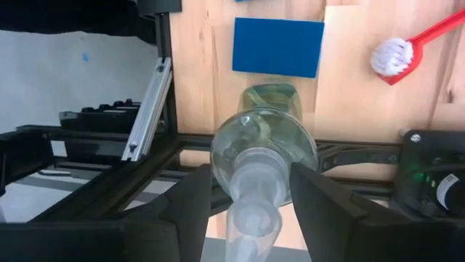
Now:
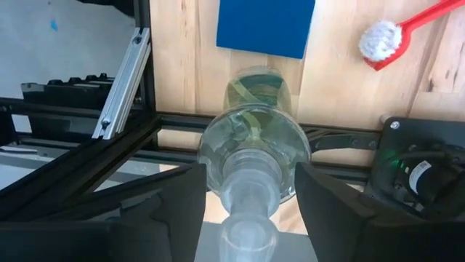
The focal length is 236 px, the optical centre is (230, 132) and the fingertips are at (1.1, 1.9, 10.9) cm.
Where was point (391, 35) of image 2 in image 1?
[402, 50]
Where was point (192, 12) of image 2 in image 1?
[209, 41]
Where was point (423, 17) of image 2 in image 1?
[433, 31]
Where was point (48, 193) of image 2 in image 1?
[85, 211]
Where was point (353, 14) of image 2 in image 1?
[363, 33]
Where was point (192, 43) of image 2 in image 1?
[210, 69]
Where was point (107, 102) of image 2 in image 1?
[134, 127]
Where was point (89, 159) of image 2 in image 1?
[118, 180]
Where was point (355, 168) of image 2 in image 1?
[377, 183]
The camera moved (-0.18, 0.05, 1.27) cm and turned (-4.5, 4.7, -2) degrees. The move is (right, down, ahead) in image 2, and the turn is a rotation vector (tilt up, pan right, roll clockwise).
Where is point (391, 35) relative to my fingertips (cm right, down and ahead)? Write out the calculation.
Match in image 1: (402, 50)
Lens distortion: small, but there's too little parallax to triangulate reliably
Depth by eye ≈ 23.7 cm
Right of the camera ≈ 16.3 cm
Down from the camera ≈ -9.9 cm
Offset = (right, down, depth) - fingertips = (16.3, -9.9, 23.7) - (1.1, 1.9, 10.9) = (15.2, -11.8, 12.8) cm
If I closed now, would that point be between the fingertips? no
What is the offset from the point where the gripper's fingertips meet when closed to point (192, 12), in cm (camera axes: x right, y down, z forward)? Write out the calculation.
Match in image 1: (209, 41)
Lens distortion: small
With the camera's turn undone = (209, 41) rotated by (4.5, -4.7, 2) degrees = (192, 17)
Shift in y = 17 - 12 = 5 px, too small to triangulate
Depth by eye ≈ 28.5 cm
Right of the camera = (x - centre x) * depth / focal length = (192 - 230) * 28.5 / 236 = -4.6 cm
Down from the camera = (y - centre y) * depth / focal length = (12 - 132) * 28.5 / 236 = -14.5 cm
Offset = (right, down, depth) - fingertips = (-4.6, -14.5, 28.5) - (1.1, 1.9, 10.9) = (-5.7, -16.4, 17.6) cm
If I closed now, would that point be between the fingertips? no
